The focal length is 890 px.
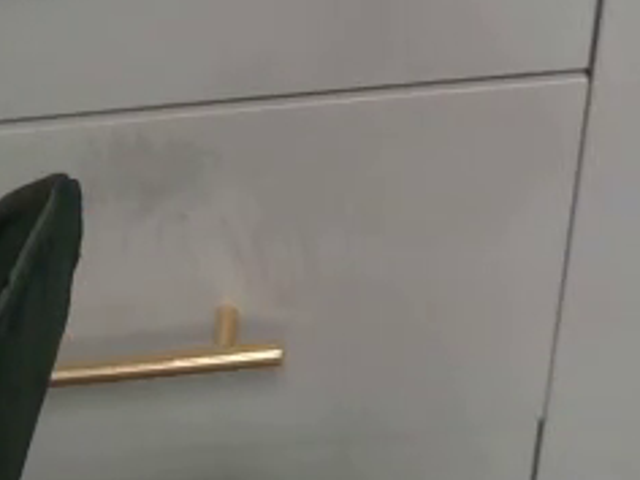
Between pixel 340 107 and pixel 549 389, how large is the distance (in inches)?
9.30

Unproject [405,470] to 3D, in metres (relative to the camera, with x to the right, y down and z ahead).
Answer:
(0.054, 0.143, 0.551)

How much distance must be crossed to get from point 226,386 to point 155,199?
132mm

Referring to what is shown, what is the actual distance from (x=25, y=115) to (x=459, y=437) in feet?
1.030

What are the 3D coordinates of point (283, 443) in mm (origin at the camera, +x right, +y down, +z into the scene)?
(-21, 119, 524)

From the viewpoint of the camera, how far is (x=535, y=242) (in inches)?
16.56

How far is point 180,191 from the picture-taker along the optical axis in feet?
1.273

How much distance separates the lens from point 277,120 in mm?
364

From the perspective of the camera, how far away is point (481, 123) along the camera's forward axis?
373mm

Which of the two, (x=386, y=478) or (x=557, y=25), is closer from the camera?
(x=557, y=25)

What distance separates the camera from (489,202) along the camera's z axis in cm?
40.3

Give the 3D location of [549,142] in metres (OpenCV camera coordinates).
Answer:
(0.100, -0.043, 0.382)

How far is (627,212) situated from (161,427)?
0.277 m

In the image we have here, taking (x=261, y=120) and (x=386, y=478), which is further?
(x=386, y=478)

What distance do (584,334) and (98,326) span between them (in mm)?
254

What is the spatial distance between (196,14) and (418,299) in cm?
18.8

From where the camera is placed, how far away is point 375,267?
428 millimetres

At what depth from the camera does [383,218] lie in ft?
1.339

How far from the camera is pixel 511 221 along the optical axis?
411 millimetres

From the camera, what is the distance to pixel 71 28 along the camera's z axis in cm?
33.2
